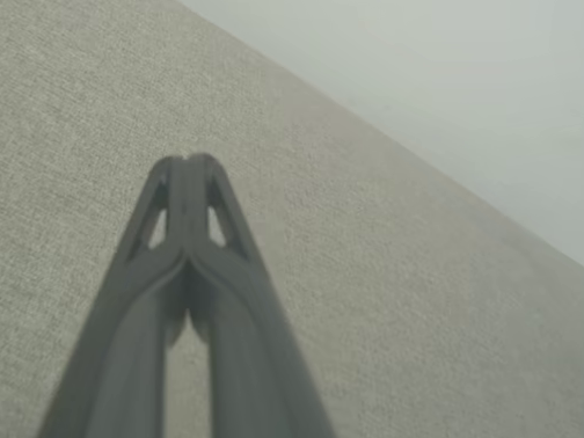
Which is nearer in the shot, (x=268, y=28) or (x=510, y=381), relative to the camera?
(x=510, y=381)

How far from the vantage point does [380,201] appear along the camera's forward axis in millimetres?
409

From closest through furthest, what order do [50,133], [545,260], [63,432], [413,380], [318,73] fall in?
[63,432] < [50,133] < [413,380] < [545,260] < [318,73]

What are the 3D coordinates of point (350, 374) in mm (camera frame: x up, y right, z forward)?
(-70, 25, 280)

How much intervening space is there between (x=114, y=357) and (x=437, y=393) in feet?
0.907

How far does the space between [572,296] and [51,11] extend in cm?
48.5

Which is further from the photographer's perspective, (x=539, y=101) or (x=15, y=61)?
(x=539, y=101)

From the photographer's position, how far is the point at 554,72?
69.0cm

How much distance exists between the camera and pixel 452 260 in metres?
0.425

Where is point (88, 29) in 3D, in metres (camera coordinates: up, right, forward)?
(0.111, -0.119, 0.312)

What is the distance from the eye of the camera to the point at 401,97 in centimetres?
69.8

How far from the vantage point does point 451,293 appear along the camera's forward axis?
0.389 m

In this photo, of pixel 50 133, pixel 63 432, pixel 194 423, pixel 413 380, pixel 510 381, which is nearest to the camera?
pixel 63 432

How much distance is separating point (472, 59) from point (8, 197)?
1.920 ft

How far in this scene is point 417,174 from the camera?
0.492 meters

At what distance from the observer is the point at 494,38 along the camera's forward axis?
654 millimetres

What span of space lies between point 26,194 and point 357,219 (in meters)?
0.215

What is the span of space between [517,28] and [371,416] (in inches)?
20.63

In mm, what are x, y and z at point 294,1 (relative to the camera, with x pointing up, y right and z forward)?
(238, 4, 605)

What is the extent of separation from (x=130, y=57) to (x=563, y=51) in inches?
21.32

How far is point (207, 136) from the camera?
0.319 meters

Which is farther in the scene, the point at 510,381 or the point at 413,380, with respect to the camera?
the point at 510,381

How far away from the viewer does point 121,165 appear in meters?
0.258
